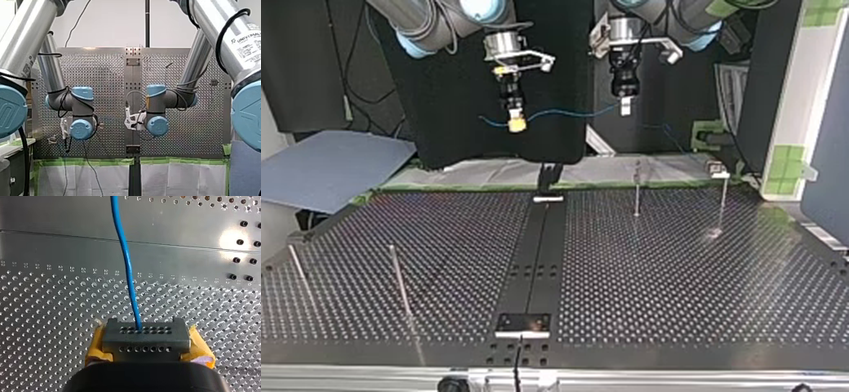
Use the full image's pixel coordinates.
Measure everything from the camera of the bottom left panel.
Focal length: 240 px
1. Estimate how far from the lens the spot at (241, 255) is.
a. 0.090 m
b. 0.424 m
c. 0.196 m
b. 0.424 m
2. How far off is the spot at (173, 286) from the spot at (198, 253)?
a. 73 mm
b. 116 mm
a. 73 mm
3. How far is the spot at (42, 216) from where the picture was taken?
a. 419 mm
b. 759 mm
a. 419 mm
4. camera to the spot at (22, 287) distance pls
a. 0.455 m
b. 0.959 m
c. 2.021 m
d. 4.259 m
a. 0.455 m
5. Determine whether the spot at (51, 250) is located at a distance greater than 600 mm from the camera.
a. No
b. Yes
a. No
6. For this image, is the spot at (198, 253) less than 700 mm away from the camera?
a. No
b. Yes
b. Yes
